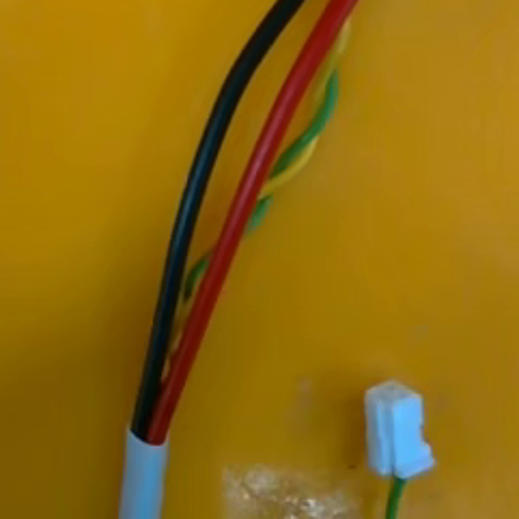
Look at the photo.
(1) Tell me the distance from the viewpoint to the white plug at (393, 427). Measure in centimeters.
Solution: Depth: 9 centimeters.
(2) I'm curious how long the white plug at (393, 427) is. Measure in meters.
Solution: Probably 0.01 meters.
